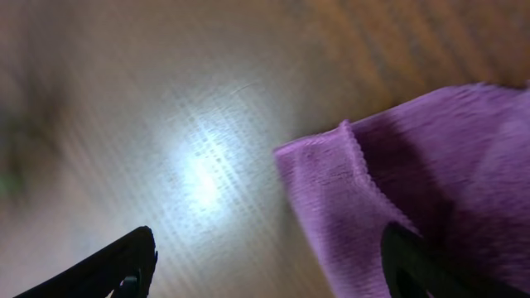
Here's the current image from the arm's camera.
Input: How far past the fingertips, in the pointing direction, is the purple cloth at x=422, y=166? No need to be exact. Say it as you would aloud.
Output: Thirty-two millimetres
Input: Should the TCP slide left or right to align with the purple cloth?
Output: Right
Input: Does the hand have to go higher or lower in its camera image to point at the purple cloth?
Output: Up
